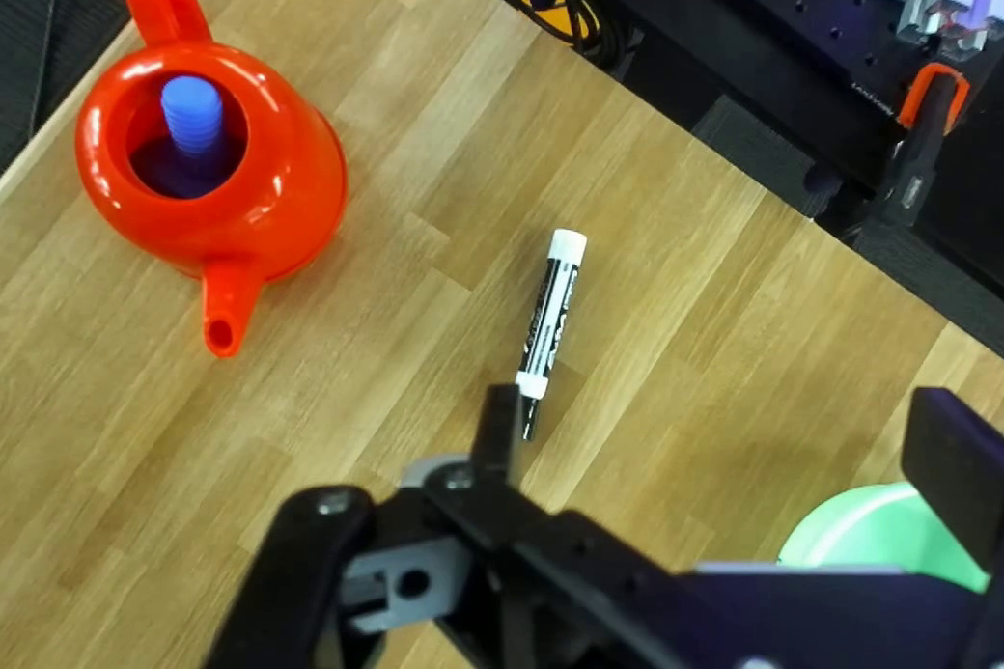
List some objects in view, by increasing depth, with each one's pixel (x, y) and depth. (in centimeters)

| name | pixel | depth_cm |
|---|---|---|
| blue plastic object | [192, 107] | 29.7 |
| black and white marker | [565, 256] | 38.3 |
| green bowl | [880, 525] | 40.0 |

